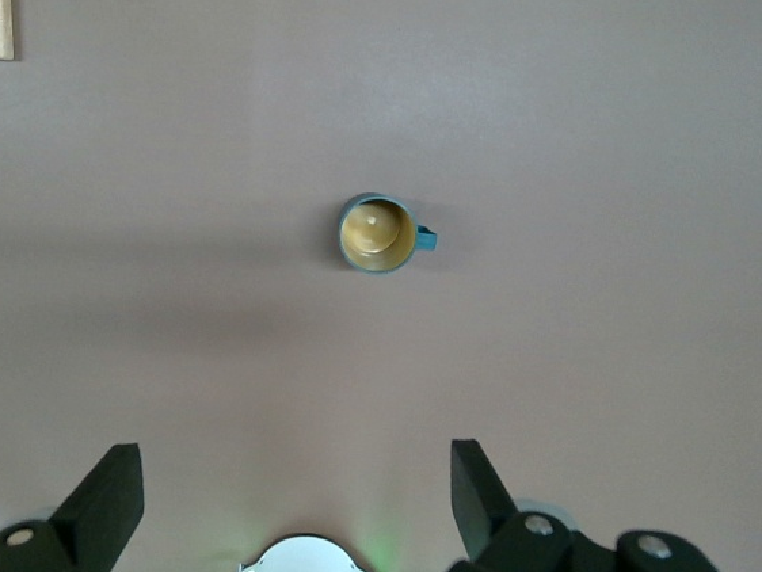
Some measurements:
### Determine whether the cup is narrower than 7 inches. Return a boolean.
True

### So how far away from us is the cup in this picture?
I'd say 24.6 inches.

